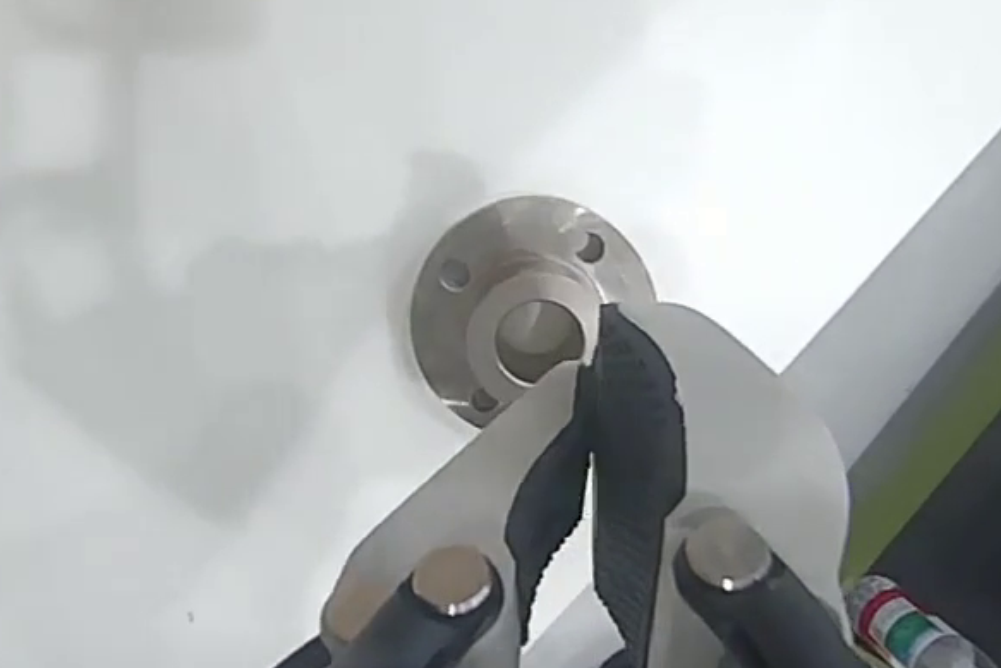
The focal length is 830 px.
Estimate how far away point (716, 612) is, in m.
0.083
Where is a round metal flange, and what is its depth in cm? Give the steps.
Location: (515, 289)
Edges: (415, 358), (615, 230)
Apparent span = √((615 − 415)² + (358 − 230)²) = 237 px
True span ≈ 5.4 cm
Distance from the camera = focal length × true span / apparent span = 830 × 5.4 / 237 = 18.9 cm
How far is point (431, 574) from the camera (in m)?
0.087
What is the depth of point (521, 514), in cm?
10.3
